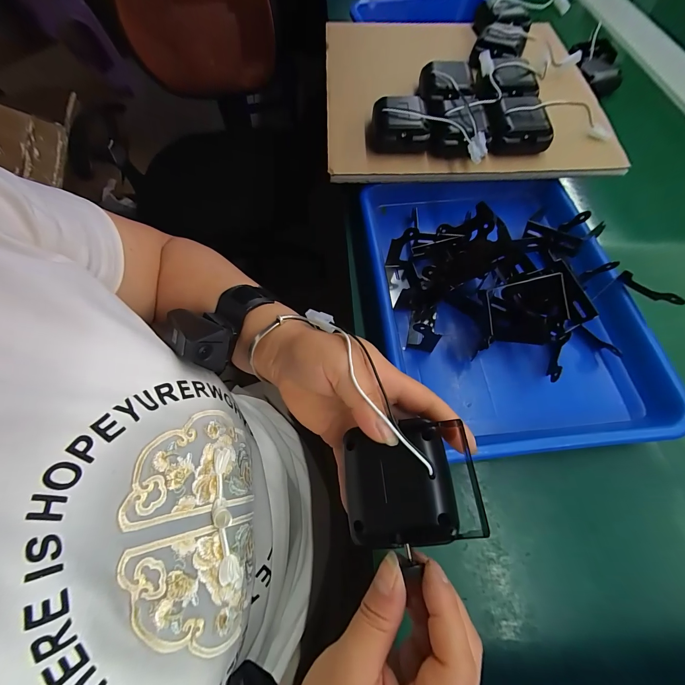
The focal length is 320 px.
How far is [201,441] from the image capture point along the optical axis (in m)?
0.207

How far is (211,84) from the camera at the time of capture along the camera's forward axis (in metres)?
1.084

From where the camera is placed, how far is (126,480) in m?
0.169

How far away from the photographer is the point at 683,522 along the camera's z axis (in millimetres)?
261

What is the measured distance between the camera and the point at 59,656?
0.131 meters

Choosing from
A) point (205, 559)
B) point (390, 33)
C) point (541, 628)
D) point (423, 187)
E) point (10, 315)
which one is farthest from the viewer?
point (390, 33)

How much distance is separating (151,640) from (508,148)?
1.667 feet

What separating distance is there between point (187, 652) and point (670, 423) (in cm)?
37.1

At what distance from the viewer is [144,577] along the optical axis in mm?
161

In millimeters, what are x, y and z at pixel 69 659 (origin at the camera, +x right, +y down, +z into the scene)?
(-115, 134, 133)

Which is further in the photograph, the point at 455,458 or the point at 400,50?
the point at 400,50

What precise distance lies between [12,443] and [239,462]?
0.128 meters

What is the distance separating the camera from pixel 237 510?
0.717 ft

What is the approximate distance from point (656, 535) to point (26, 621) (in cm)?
40.2

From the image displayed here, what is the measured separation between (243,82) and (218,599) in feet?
4.415

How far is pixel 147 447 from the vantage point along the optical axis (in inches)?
7.05

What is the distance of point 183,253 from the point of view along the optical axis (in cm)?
30.4

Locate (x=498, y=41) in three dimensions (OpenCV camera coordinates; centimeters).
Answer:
(21.0, -40.6, 42.6)

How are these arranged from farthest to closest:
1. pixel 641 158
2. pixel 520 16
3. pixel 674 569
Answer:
pixel 641 158 → pixel 520 16 → pixel 674 569

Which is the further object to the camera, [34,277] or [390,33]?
[390,33]

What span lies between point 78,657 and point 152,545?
0.044 m

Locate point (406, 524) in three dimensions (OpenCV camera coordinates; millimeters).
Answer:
(36, 103, 178)

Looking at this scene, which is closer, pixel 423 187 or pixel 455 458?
pixel 455 458
